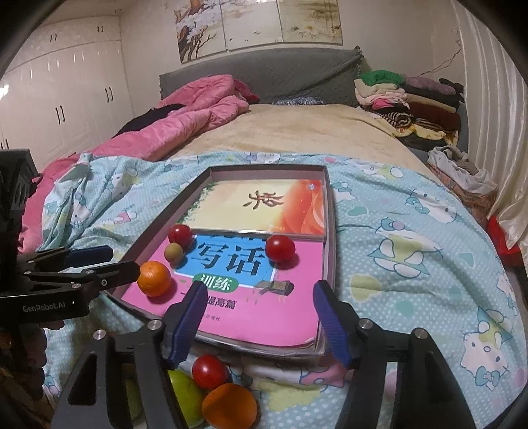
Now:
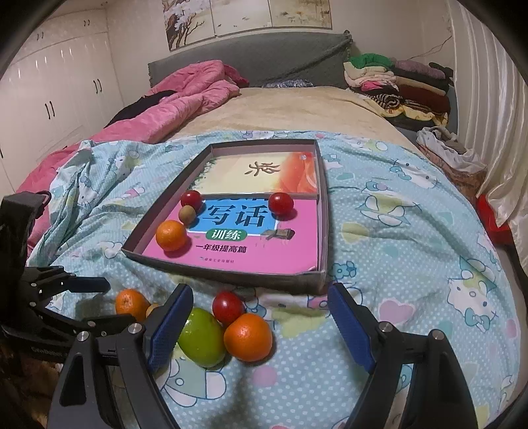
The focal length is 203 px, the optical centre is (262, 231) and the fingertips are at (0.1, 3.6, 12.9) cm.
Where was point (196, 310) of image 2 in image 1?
[176, 371]
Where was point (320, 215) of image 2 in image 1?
[326, 265]
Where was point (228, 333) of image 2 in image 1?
[206, 404]
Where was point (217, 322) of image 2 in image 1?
[196, 387]
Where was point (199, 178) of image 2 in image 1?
[193, 207]
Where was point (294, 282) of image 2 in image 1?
[286, 359]
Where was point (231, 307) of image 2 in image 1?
[213, 374]
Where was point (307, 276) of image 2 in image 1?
[302, 357]
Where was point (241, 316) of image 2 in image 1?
[223, 385]
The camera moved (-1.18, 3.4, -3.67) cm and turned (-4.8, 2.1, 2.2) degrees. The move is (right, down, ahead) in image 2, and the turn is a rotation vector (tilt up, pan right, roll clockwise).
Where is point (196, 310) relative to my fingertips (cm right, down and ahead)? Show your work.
Same point in image 1: (176, 371)
Lens distortion: too large to triangulate
Estimated depth ≈ 16.2 cm
Right of the camera ≈ -5.7 cm
Down from the camera ≈ 6.9 cm
Offset = (right, down, depth) - fingertips = (-5.7, 6.9, 16.2) - (0.1, 3.6, 12.9) = (-5.8, 3.3, 3.3) cm
Between the fingers? no
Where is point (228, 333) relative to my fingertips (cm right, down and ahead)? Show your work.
Same point in image 1: (206, 404)
Lens distortion: too large to triangulate
Estimated depth ≈ 14.4 cm
Right of the camera ≈ -2.7 cm
Down from the camera ≈ 8.1 cm
Offset = (right, down, depth) - fingertips = (-2.7, 8.1, 14.4) - (0.1, 3.6, 12.9) = (-2.8, 4.5, 1.5) cm
Between the fingers? no
